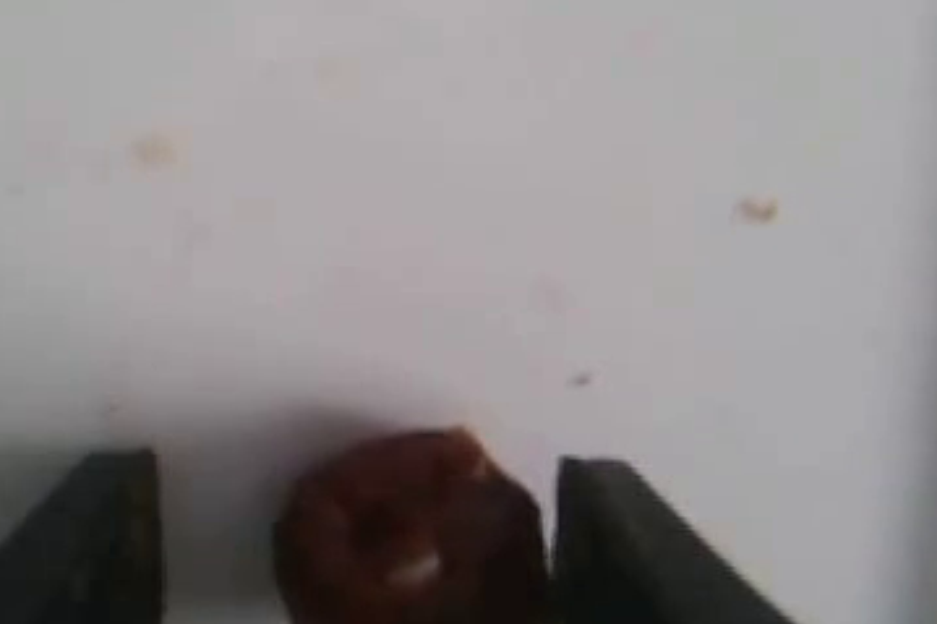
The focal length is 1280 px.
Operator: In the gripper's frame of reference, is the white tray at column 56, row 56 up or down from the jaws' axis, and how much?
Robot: up: 4.5cm
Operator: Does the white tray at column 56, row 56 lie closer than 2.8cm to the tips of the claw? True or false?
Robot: false
